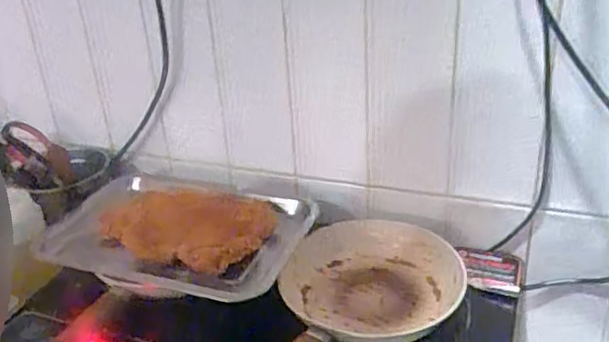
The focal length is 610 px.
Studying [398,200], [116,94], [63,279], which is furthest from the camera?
[116,94]

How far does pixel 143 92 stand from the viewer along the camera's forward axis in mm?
886

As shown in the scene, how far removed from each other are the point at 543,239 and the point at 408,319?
21.8cm

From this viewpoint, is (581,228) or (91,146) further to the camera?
(91,146)

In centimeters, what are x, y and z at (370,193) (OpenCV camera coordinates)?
(8.6, 3.0, 79.4)

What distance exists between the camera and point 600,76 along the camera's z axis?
27.66 inches

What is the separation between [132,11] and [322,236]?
0.39 meters

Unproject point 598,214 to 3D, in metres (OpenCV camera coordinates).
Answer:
(0.341, 0.050, 0.707)

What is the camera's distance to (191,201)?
79.1cm

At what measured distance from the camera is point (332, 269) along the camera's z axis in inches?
29.10

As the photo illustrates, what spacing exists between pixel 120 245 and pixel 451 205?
1.357ft

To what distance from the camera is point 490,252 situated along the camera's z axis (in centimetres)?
75.4

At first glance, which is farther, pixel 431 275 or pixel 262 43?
pixel 262 43

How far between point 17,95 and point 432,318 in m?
0.72

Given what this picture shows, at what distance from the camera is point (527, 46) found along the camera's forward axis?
734 millimetres

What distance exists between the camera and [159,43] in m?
0.82

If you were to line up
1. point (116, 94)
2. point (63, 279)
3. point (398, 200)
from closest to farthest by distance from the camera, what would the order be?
1. point (63, 279)
2. point (398, 200)
3. point (116, 94)

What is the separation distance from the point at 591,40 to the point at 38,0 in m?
0.73

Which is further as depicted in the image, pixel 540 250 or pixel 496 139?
pixel 496 139

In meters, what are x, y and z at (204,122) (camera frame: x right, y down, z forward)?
(-0.166, -0.080, 1.008)

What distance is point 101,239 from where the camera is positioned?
2.464 ft

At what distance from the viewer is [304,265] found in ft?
2.40

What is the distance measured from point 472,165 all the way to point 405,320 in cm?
51.0
